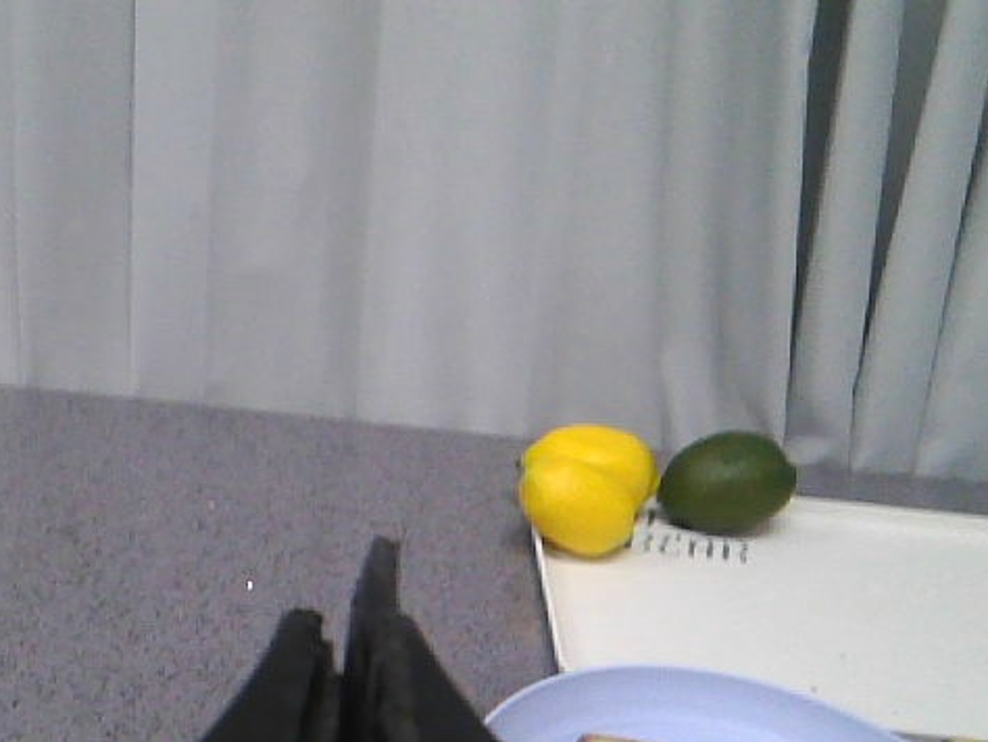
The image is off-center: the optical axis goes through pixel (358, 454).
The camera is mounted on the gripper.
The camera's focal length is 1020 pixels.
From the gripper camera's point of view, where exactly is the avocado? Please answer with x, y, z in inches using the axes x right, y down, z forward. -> (9.4, 0.7, 25.9)
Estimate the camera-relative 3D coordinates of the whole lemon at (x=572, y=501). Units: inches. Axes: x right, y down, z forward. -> (5.1, 1.1, 24.3)
